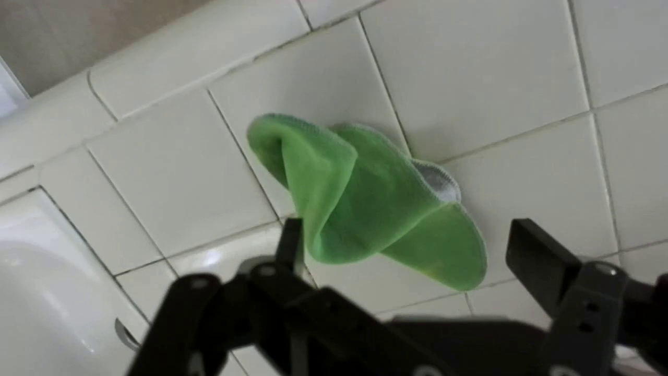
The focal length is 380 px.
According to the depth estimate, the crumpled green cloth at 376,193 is 24cm from the camera.
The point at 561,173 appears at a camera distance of 26cm.
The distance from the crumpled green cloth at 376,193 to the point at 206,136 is 13cm.
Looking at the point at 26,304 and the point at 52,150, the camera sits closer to the point at 52,150.
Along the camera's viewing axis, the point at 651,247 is 27cm out.
